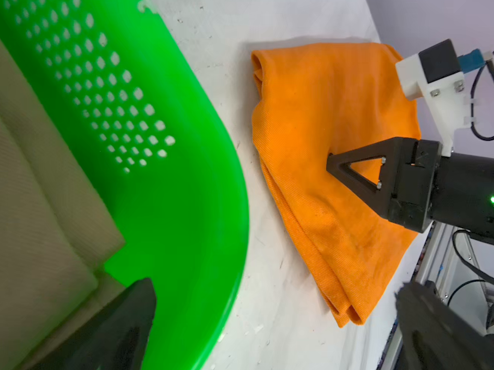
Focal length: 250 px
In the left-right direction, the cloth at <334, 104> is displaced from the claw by 6.0 centimeters right.
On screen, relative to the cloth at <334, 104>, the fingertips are lower.
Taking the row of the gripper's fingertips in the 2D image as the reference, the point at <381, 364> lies below it.
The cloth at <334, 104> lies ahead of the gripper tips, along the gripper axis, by 22.1 centimeters.
